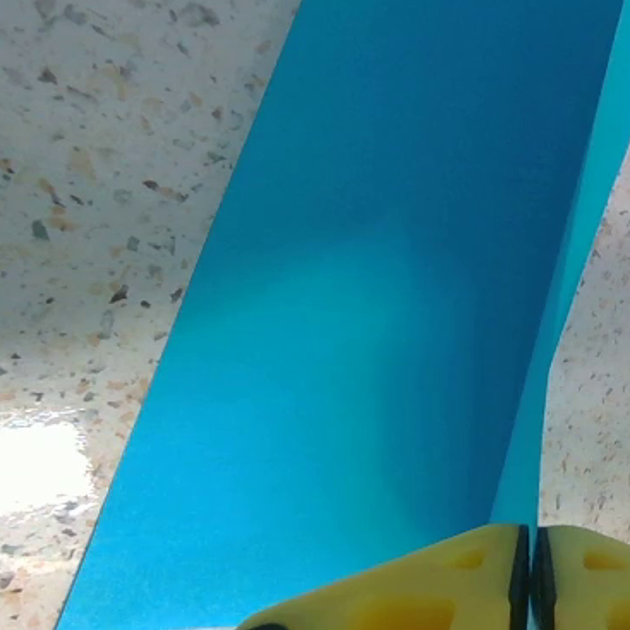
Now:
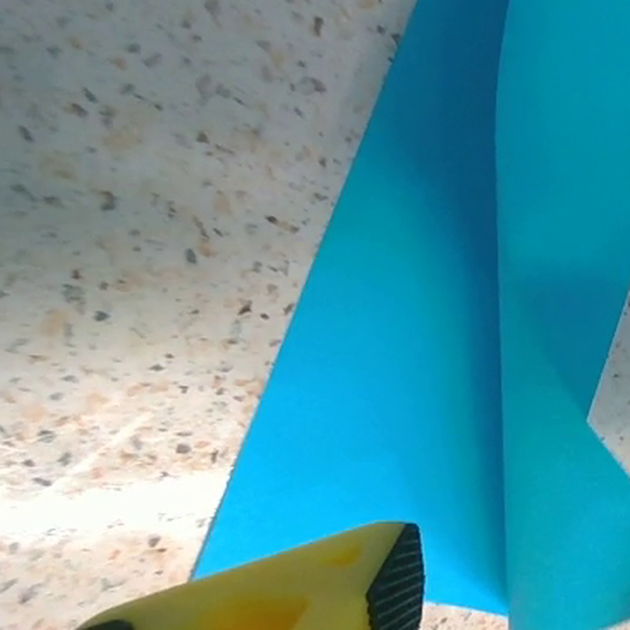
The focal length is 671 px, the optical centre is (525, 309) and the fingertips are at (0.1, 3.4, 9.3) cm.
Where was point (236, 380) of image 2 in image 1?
[109, 382]
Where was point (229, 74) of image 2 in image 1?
out of view
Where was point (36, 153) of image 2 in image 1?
out of view
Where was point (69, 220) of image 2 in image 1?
out of view
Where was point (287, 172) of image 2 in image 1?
[169, 125]
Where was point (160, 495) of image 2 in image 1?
[10, 526]
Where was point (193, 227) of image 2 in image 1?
[40, 193]
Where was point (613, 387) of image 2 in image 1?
[563, 373]
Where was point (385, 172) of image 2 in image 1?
[295, 127]
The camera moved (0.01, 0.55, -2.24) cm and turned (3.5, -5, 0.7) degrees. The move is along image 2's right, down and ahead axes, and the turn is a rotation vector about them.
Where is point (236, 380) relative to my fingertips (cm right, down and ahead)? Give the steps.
Same point in image 1: (109, 382)
Lens distortion: small
Corrected for the turn = (109, 382) rotated by (-3.5, 5, -0.7) degrees = (184, 424)
Disparity in x = 184 − 236 = -52 px
Pixels from centre = 184 − 525 = -341 px
Depth = (focal length × move right − pixels from centre × move ahead) ÷ disparity = (671 × 0.01 − (-341) × (-2.24)) ÷ (-52) = (6.71 − 763.84) ÷ (-52) = -757.13 ÷ (-52) = 14.6 cm
Right of the camera = (x − centre x) × depth ÷ focal length = (236 − 525) × 14.6 ÷ 671 = -6.3 cm
Down from the camera = (y − centre y) × depth ÷ focal length = (380 − 309) × 14.6 ÷ 671 = 1.5 cm
From the fingertips = (right, down, depth) − fingertips = (-6.3, 1.5, 14.6) − (0.1, 3.4, 9.3) = (-6.4, -1.9, 5.3) cm
Would the fingertips close on that exact spot? no
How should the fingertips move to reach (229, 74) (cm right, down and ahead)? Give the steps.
Same point in image 1: out of view, so can't triangulate
Depth ≈ 12.7 cm
Right of the camera = (x − centre x) × depth ÷ focal length = (229 − 525) × 12.7 ÷ 671 = -5.6 cm
Down from the camera = (y − centre y) × depth ÷ focal length = (74 − 309) × 12.7 ÷ 671 = -4.4 cm
From the fingertips = (right, down, depth) − fingertips = (-5.6, -4.4, 12.7) − (0.1, 3.4, 9.3) = (-5.7, -7.8, 3.4) cm
Would the fingertips close on that exact spot? no
